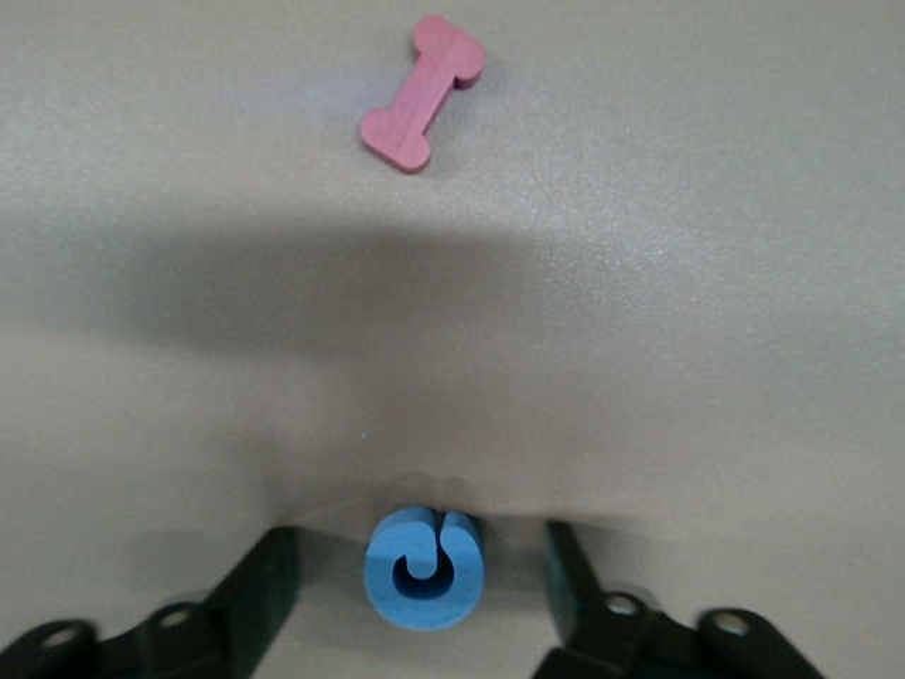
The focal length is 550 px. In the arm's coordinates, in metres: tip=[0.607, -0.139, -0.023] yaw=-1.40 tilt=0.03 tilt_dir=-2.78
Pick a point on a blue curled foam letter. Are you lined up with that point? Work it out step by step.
Blue curled foam letter: pixel (424, 570)
Where the gripper would land: (419, 541)
Error right in the picture ≈ 0.003 m
Error up in the picture ≈ 0.005 m (as if seen from straight overhead; perspective puts the point's pixel below the landing spot)
Picture right, in the arm's axes = (cos(yaw), sin(yaw)) = (cos(-1.40), sin(-1.40)) = (0.170, -0.985)
Picture up, in the arm's axes = (-sin(yaw), cos(yaw)) = (0.985, 0.170)
Move = error right × picture right + error up × picture up = 0.003 × (0.170, -0.985) + 0.005 × (0.985, 0.170) = (0.005, -0.002) m
New position = tip + move = (0.607, -0.139) + (0.005, -0.002) = (0.612, -0.141) m
Length of the move = √(0.005² + (-0.002)²) = 0.005 m
Lined up (within 0.02 m)? 0.005 < 0.02, so yes
